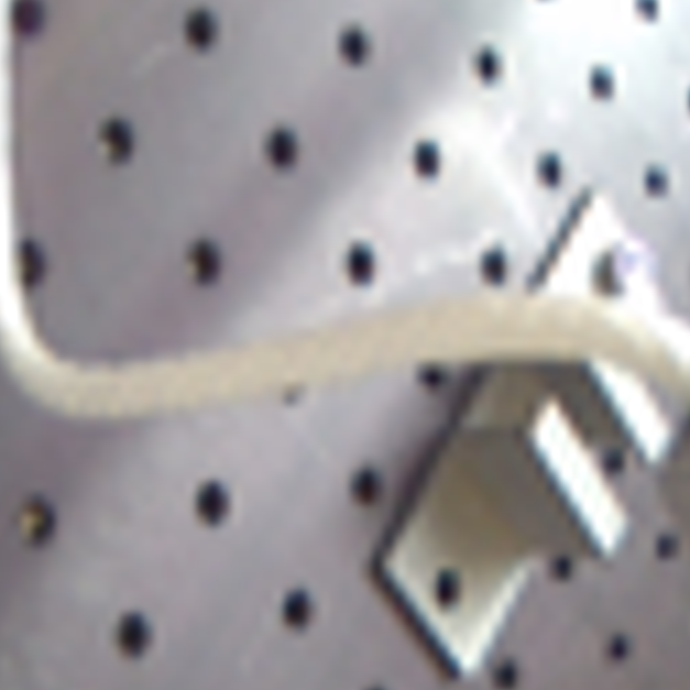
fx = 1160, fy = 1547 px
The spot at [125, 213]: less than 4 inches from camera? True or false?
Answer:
false
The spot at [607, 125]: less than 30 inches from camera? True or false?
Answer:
true
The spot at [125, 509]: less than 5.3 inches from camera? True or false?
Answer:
false
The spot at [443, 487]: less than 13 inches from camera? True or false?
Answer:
true
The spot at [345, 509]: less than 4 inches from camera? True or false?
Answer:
false
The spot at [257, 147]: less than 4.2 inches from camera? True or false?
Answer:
false
